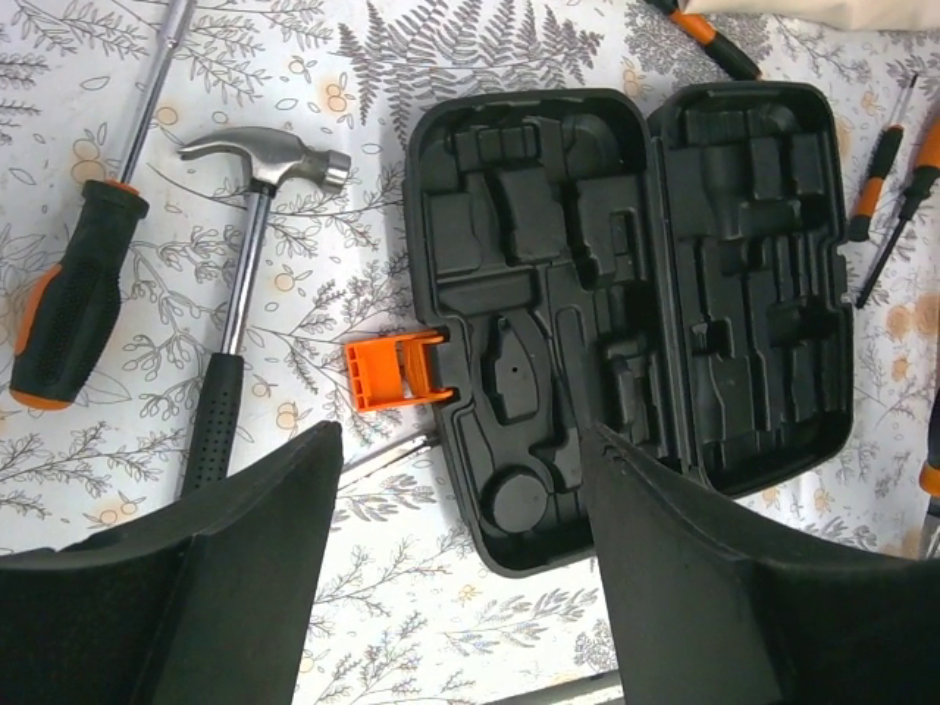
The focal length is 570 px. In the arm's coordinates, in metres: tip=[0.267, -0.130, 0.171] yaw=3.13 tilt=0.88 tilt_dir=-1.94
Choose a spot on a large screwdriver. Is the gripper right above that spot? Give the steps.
Large screwdriver: at (75, 293)
Spot straight below the gripper: (346, 376)
Gap right in the picture ≈ -0.112 m
Gap up in the picture ≈ 0.039 m
Picture right, in the arm's axes = (cos(yaw), sin(yaw)) = (cos(3.13), sin(3.13)) = (-1.000, 0.012)
Picture up, in the arm's axes = (-sin(yaw), cos(yaw)) = (-0.012, -1.000)
Move = gap right × picture right + gap up × picture up = -0.112 × (-1.000, 0.012) + 0.039 × (-0.012, -1.000) = (0.112, -0.040) m
Target = tip + move = (0.267, -0.130) + (0.112, -0.040) = (0.379, -0.170) m
Distance to move = √(0.112² + (-0.040)²) = 0.119 m
Lined up (within 0.02 m)? 0.119 ≥ 0.02, so no
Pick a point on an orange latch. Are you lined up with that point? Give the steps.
Orange latch: at (395, 375)
Spot straight below the gripper: (346, 376)
Gap right in the picture ≈ 0.024 m
Gap up in the picture ≈ 0.000 m
Picture right, in the arm's axes = (cos(yaw), sin(yaw)) = (cos(3.13), sin(3.13)) = (-1.000, 0.012)
Picture up, in the arm's axes = (-sin(yaw), cos(yaw)) = (-0.012, -1.000)
Move = gap right × picture right + gap up × picture up = 0.024 × (-1.000, 0.012) + 0.000 × (-0.012, -1.000) = (-0.024, 0.000) m
Target = tip + move = (0.267, -0.130) + (-0.024, 0.000) = (0.243, -0.130) m
Distance to move = √((-0.024)² + 0.000²) = 0.024 m
Lined up (within 0.02 m)? 0.024 ≥ 0.02, so no
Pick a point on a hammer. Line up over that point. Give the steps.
Hammer: at (279, 154)
Spot straight below the gripper: (346, 376)
Gap right in the picture ≈ -0.032 m
Gap up in the picture ≈ 0.105 m
Picture right, in the arm's axes = (cos(yaw), sin(yaw)) = (cos(3.13), sin(3.13)) = (-1.000, 0.012)
Picture up, in the arm's axes = (-sin(yaw), cos(yaw)) = (-0.012, -1.000)
Move = gap right × picture right + gap up × picture up = -0.032 × (-1.000, 0.012) + 0.105 × (-0.012, -1.000) = (0.031, -0.105) m
Target = tip + move = (0.267, -0.130) + (0.031, -0.105) = (0.298, -0.235) m
Distance to move = √(0.031² + (-0.105)²) = 0.109 m
Already lined up (within 0.02 m)? 0.109 ≥ 0.02, so no
